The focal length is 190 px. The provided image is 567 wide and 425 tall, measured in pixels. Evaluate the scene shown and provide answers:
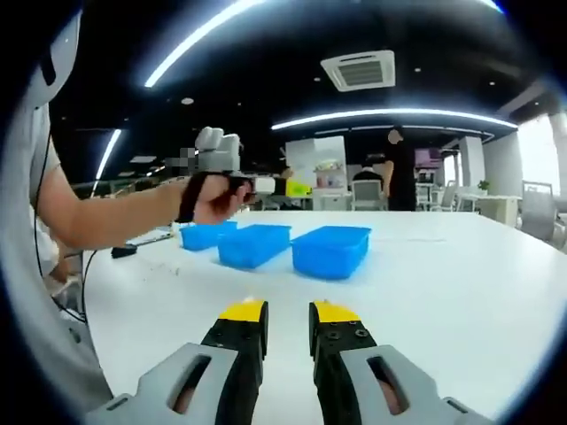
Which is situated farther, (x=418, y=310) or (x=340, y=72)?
(x=340, y=72)

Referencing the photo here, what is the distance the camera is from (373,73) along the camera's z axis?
1.787 m

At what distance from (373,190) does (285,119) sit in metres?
2.527

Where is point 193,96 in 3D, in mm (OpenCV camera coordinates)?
(-1597, -2000, 2412)

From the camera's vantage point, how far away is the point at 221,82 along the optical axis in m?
2.215

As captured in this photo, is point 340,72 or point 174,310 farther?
point 340,72

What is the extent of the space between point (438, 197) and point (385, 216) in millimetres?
3581

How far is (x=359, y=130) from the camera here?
4.416 meters

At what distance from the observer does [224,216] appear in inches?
10.65

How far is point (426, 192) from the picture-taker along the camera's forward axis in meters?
2.611

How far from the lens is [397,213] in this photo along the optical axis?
34.64 inches

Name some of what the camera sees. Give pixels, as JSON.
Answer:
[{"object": "standing person", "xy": [399, 169]}, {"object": "sleeve", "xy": [40, 292]}, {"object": "black cable", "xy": [124, 252]}]

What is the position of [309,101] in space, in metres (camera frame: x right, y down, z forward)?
(0.400, -2.070, 2.979)

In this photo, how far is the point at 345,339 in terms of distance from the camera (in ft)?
0.219

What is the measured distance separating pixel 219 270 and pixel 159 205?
0.604ft

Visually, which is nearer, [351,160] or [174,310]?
[174,310]

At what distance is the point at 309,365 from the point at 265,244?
277 mm

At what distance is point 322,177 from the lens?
409.2cm
